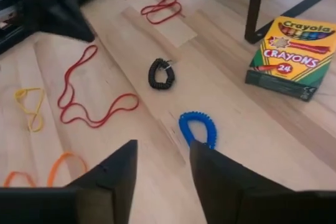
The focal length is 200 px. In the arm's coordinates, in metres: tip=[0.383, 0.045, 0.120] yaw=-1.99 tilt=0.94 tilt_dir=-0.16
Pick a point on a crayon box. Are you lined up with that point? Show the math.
Crayon box: pixel (292, 56)
Where the gripper would land if it went straight down: (197, 189)
Error right in the image: about 0.126 m
Error up in the image: about 0.134 m
Image right, in the arm's axes = (cos(yaw), sin(yaw)) = (cos(-1.99), sin(-1.99)) = (-0.407, -0.913)
Image up, in the arm's axes = (-sin(yaw), cos(yaw)) = (0.913, -0.407)
Move = error right * image right + error up * image up = 0.126 * (-0.407, -0.913) + 0.134 * (0.913, -0.407) = (0.071, -0.170) m
Goal = tip + move = (0.383, 0.045) + (0.071, -0.170) = (0.454, -0.125) m
Length of the move = sqrt(0.071^2 + (-0.170)^2) = 0.184 m
Lined up (within 0.02 m)? 0.184 >= 0.02, so no
